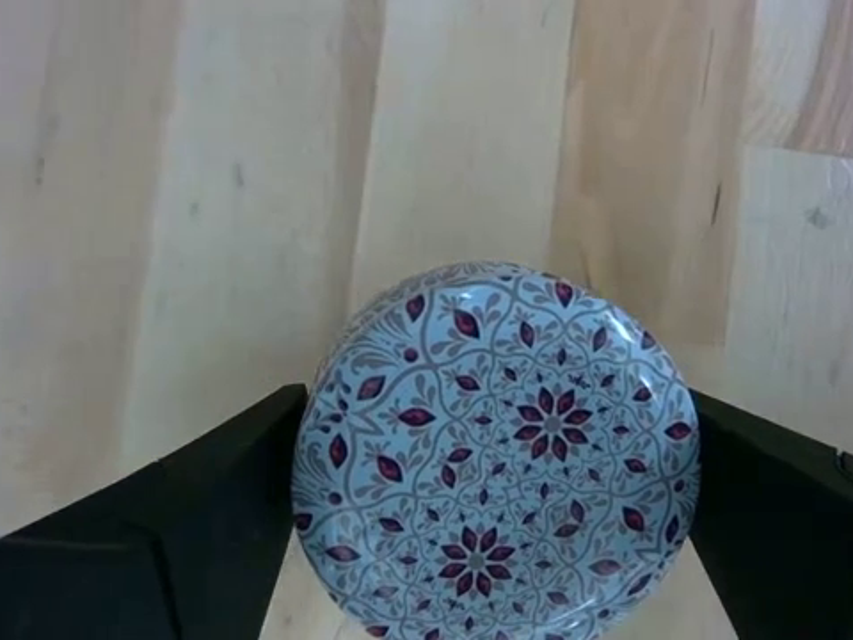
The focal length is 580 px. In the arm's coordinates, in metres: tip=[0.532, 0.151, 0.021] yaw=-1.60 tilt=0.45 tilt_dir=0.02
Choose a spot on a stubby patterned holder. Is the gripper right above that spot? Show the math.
Stubby patterned holder: pixel (496, 470)
Going straight down, the gripper lands at: (496, 415)
Error right in the image: about -0.002 m
Error up in the image: about -0.006 m
Image right, in the arm's axes = (cos(yaw), sin(yaw)) = (cos(-1.60), sin(-1.60)) = (-0.029, -1.000)
Image up, in the arm's axes = (-sin(yaw), cos(yaw)) = (1.000, -0.029)
Move = error right * image right + error up * image up = -0.002 * (-0.029, -1.000) + (-0.006) * (1.000, -0.029) = (-0.006, 0.002) m
Goal = tip + move = (0.532, 0.151) + (-0.006, 0.002) = (0.526, 0.153) m
Distance to move = sqrt((-0.006)^2 + 0.002^2) = 0.006 m
Lined up (within 0.02 m)? 0.006 < 0.02, so yes
